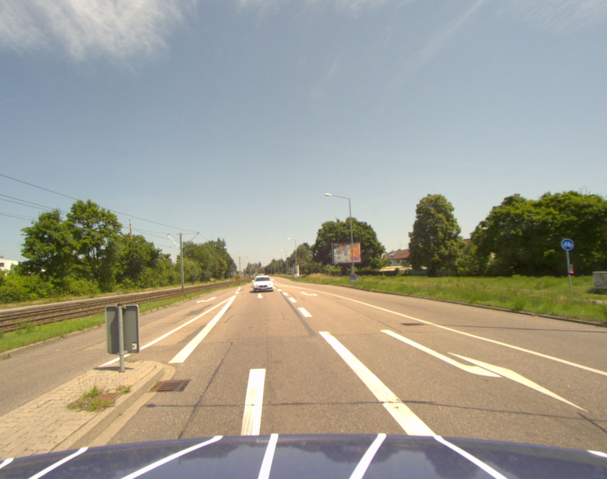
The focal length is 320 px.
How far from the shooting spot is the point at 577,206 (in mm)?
38611

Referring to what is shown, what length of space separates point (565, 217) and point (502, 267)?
56.6ft

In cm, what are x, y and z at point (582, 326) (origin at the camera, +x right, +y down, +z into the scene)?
(759, 245, 925)

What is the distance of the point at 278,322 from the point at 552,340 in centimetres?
725

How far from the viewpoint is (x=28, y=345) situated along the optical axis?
7476mm

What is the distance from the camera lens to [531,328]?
9.16m

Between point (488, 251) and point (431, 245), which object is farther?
point (431, 245)

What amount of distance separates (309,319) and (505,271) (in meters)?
52.8

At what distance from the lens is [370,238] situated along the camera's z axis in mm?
77336

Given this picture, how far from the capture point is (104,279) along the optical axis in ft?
124

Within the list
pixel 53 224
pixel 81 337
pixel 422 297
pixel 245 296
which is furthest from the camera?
pixel 53 224

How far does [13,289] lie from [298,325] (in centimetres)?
2810

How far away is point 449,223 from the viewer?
56628 millimetres

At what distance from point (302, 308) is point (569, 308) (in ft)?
31.0

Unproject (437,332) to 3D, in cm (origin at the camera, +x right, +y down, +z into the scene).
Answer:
(351, 250, 853)

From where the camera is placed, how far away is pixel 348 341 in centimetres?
748

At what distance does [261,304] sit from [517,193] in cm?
4483

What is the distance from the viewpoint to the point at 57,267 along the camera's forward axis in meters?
29.6

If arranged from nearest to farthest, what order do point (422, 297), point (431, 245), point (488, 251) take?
point (422, 297)
point (488, 251)
point (431, 245)

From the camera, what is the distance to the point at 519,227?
127 feet

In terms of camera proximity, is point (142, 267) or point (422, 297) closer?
point (422, 297)

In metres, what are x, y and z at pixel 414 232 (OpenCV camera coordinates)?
(19.17, -0.92, 58.61)

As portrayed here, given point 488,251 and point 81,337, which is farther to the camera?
point 488,251
